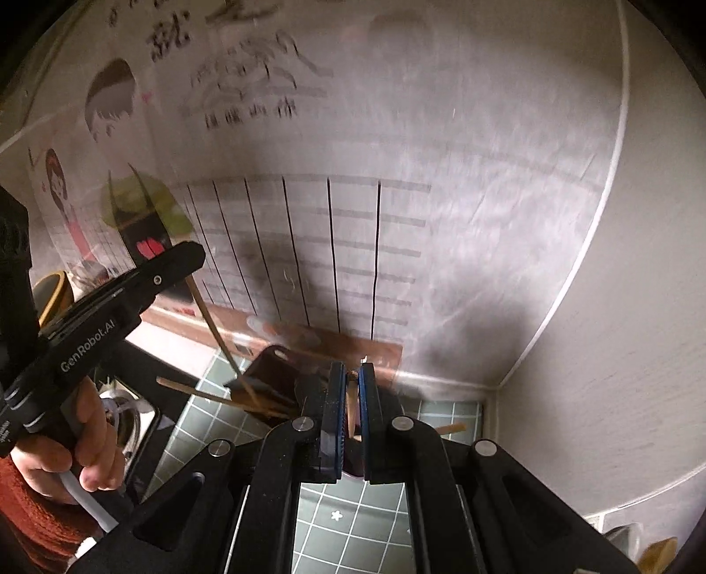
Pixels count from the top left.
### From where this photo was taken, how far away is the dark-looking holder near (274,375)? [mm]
319 millimeters

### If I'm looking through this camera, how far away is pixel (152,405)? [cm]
33.9 centimeters

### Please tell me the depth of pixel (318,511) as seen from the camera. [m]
0.267 meters

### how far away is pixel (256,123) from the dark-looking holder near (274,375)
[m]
0.276 meters

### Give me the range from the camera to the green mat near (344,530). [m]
0.249 meters

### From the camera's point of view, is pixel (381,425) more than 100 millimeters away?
no

